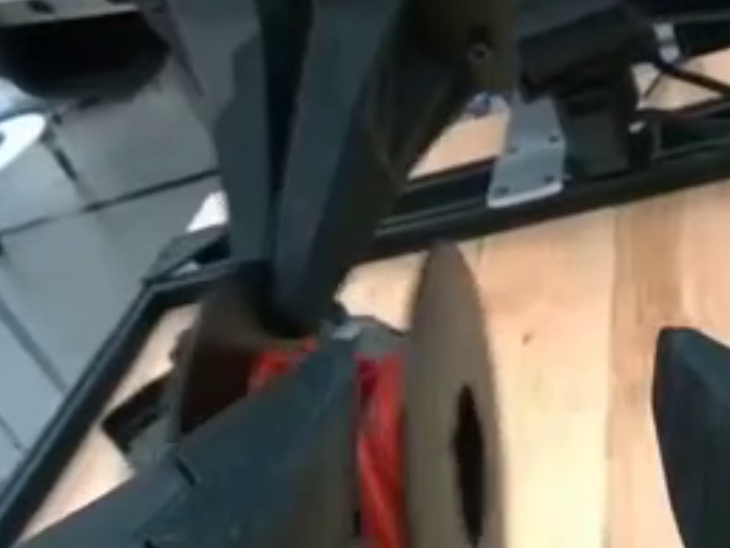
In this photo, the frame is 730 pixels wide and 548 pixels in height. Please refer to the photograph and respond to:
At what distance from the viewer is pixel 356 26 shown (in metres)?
0.162

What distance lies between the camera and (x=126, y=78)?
234mm

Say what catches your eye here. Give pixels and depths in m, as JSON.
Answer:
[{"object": "reel", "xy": [444, 461], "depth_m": 0.137}]

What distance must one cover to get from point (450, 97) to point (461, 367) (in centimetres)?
6.4

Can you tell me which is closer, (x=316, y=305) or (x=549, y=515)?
(x=316, y=305)

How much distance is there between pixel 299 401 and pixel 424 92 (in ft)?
0.367

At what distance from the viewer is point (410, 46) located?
176mm

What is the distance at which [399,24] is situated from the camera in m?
0.162

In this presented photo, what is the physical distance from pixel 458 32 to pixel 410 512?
100mm

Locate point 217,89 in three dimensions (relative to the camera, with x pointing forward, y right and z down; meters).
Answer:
(0.169, -0.027, -0.034)

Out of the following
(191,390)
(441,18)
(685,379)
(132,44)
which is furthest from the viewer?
(132,44)

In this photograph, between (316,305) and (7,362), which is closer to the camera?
(316,305)

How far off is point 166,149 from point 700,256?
3.206 metres

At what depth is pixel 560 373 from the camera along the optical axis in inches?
19.08

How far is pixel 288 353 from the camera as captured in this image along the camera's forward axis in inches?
5.99

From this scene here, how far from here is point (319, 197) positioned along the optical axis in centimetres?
15.5

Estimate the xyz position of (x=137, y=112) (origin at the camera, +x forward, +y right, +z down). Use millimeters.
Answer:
(4045, -977, -708)

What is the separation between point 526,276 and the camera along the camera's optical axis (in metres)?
0.566
